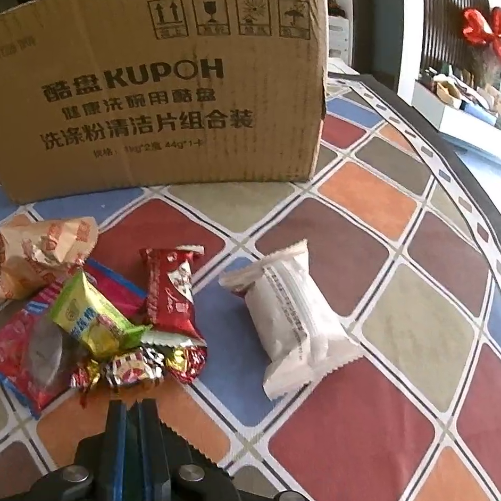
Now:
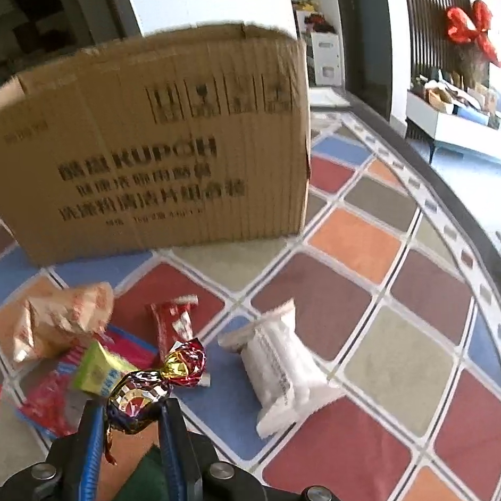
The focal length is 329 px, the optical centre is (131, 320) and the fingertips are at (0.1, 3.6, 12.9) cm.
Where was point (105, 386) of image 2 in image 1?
[77, 327]
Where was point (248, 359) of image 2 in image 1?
[254, 303]
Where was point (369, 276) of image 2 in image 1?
[385, 232]
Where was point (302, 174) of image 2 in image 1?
[316, 109]
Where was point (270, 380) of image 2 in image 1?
[281, 328]
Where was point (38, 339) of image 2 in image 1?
[7, 274]
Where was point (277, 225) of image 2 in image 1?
[285, 168]
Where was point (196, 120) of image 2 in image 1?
[202, 39]
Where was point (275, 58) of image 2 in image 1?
out of view
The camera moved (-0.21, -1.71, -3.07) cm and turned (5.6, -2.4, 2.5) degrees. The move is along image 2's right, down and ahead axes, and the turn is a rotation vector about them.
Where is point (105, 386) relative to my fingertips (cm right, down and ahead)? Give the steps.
In image 1: (77, 327)
Lens distortion: small
Corrected for the turn = (77, 327) rotated by (-5.6, 2.4, -2.5) degrees = (92, 361)
Disparity in y = 361 − 386 = -25 px
Pixels from centre = 361 − 320 = 41 px
Depth = (focal length × move down − pixels from centre × move ahead) ÷ disparity = (329 × (-1.71) − 41 × (-3.07)) ÷ (-25) = (-562.59 − (-125.87)) ÷ (-25) = -436.72 ÷ (-25) = 17.5 cm
Right of the camera = (x − centre x) × depth ÷ focal length = (105 − 131) × 17.5 ÷ 329 = -1.4 cm
Down from the camera = (y − centre y) × depth ÷ focal length = (386 − 320) × 17.5 ÷ 329 = 3.5 cm
From the fingertips = (right, down, depth) − fingertips = (-1.4, 3.5, 17.5) − (0.1, 3.6, 12.9) = (-1.5, -0.1, 4.6) cm
Would the fingertips close on that exact spot? no
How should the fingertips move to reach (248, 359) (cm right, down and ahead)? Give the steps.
In image 1: (254, 303)
Lens distortion: too large to triangulate
Depth by eye ≈ 16.3 cm
Right of the camera ≈ 6.1 cm
Down from the camera ≈ 2.0 cm
From the fingertips = (right, down, depth) − fingertips = (6.1, 2.0, 16.3) − (0.1, 3.6, 12.9) = (6.0, -1.6, 3.4) cm
Would the fingertips close on that exact spot? no
